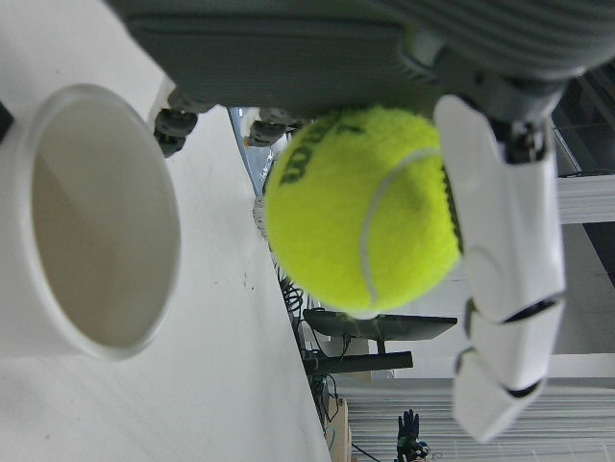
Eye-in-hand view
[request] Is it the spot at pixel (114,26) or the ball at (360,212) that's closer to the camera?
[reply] ball at (360,212)
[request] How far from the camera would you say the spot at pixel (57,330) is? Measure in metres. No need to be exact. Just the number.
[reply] 0.13
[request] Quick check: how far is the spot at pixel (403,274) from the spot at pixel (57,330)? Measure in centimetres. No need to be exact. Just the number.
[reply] 10
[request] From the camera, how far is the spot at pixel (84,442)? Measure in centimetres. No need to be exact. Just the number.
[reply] 27
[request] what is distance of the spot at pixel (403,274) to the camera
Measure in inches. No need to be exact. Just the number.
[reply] 4
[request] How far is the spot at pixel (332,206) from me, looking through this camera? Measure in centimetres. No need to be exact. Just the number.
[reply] 10
